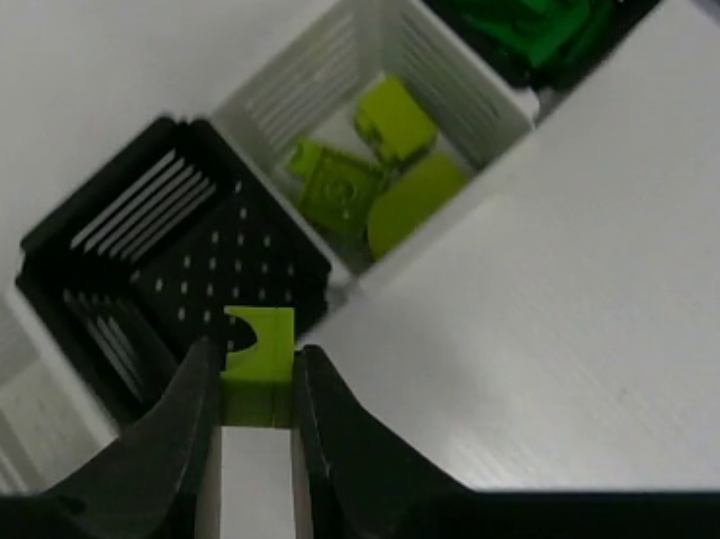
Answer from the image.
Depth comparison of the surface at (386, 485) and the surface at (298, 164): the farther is the surface at (298, 164).
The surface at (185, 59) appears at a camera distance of 0.359 metres.
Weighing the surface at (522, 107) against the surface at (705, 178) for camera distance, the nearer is the surface at (522, 107).
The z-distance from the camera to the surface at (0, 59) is 0.363 metres.
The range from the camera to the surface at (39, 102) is 0.360 metres.
